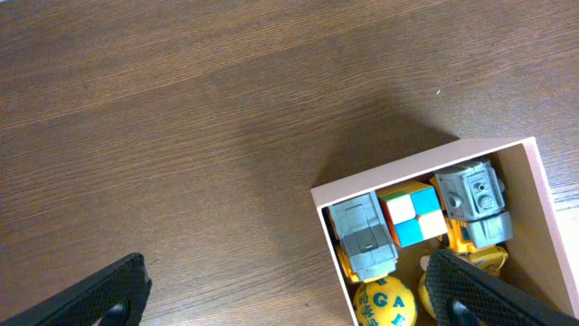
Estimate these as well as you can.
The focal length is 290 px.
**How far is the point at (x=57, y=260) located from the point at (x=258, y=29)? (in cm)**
Approximately 37.5 centimeters.

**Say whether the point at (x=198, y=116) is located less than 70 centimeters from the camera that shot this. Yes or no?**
Yes.

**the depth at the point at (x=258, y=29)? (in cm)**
Approximately 34.1 centimeters.

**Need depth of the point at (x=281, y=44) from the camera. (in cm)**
Approximately 34.1 centimeters.

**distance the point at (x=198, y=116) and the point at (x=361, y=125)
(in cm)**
Approximately 19.2 centimeters.

